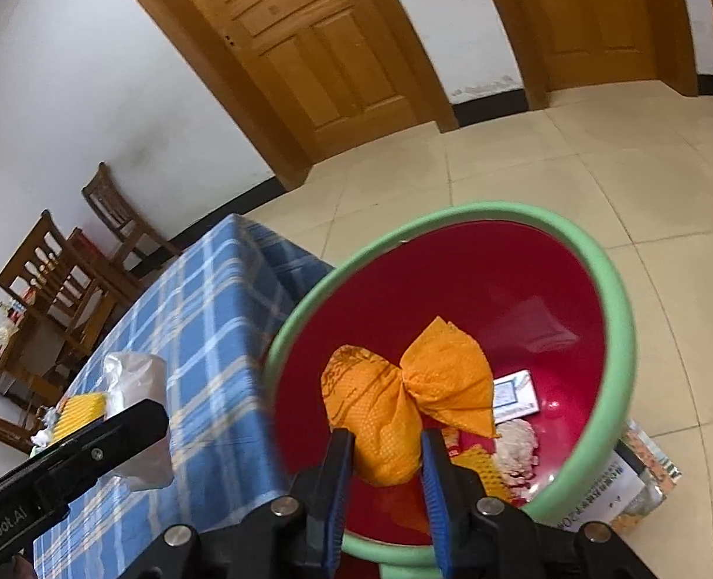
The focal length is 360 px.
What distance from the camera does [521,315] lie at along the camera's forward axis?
1.005ft

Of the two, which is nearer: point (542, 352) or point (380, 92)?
point (542, 352)

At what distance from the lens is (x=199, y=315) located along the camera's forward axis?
317mm

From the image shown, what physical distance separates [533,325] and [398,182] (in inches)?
48.14

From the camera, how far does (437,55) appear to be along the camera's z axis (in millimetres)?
1301

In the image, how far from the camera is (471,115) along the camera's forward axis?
58.33 inches

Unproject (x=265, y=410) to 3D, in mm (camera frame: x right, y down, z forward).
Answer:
(-55, 70, 201)

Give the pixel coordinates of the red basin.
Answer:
[612, 317]

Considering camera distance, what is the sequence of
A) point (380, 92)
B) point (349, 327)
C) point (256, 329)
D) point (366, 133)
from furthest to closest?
point (366, 133) → point (380, 92) → point (349, 327) → point (256, 329)

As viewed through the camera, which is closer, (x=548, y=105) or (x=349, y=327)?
(x=349, y=327)

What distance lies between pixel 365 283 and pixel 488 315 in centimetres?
12.3

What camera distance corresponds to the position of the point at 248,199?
2060 millimetres

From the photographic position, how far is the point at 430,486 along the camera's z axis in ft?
0.29

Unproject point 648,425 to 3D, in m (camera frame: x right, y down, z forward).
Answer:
(0.539, 0.228, 0.463)

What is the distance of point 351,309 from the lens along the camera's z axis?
0.31 m

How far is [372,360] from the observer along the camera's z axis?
130mm

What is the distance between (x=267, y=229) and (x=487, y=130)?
4.325 feet

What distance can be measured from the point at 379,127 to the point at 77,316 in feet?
5.74
